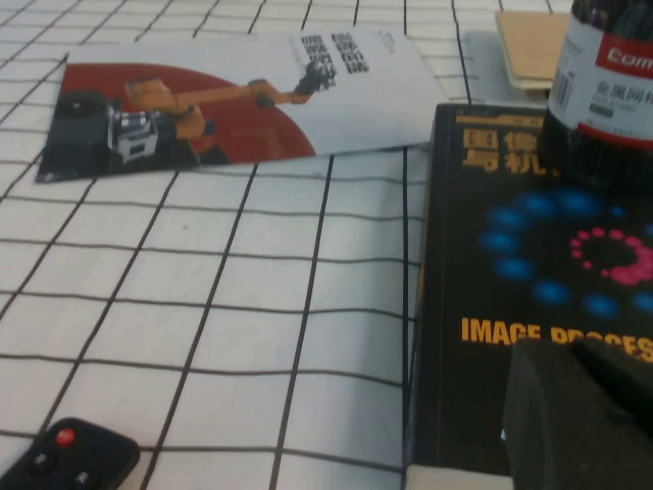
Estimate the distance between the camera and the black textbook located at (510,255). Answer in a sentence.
Relative to the camera, the black textbook located at (510,255) sits at a depth of 0.273 m.
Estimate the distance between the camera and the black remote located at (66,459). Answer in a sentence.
Relative to the camera, the black remote located at (66,459) sits at a depth of 0.224 m.
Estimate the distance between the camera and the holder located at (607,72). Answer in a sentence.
Relative to the camera, the holder located at (607,72) sits at a depth of 0.282 m.
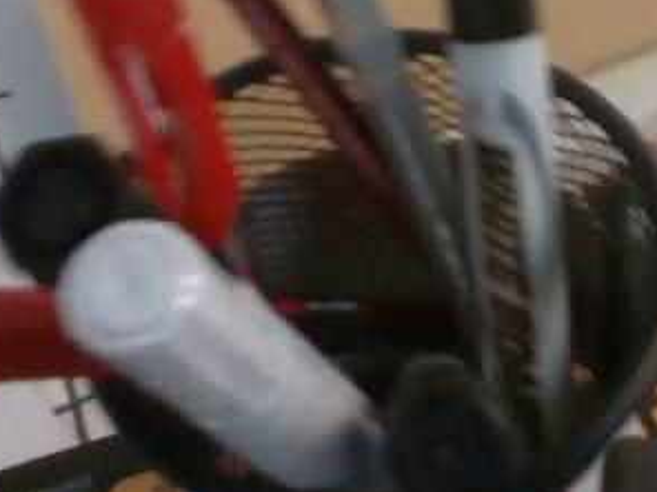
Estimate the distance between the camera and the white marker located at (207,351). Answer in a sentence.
Relative to the camera, the white marker located at (207,351) sits at a depth of 0.134 m.
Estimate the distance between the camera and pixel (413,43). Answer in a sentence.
Relative to the camera, pixel (413,43) sits at a depth of 0.210 m.
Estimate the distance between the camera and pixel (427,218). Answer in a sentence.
Relative to the camera, pixel (427,218) sits at a depth of 0.211 m.
